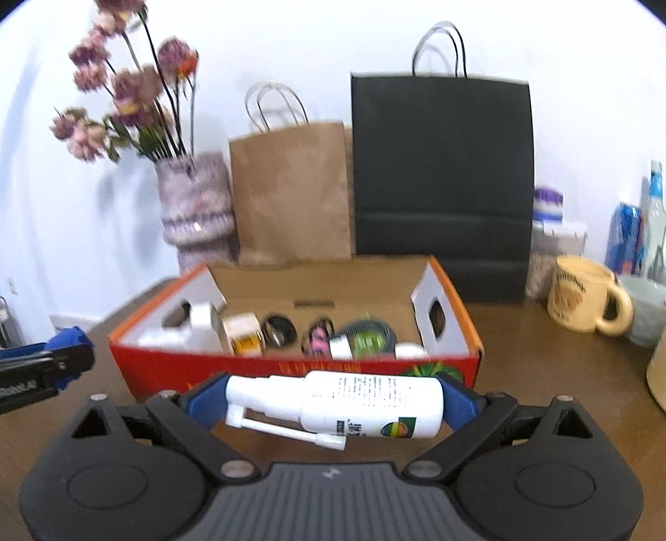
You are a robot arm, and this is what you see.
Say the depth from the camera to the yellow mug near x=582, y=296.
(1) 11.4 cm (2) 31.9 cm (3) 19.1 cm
(2)
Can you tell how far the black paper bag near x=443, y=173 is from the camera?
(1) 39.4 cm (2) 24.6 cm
(1)
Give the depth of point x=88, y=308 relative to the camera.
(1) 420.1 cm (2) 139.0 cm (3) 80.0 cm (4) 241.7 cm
(3)
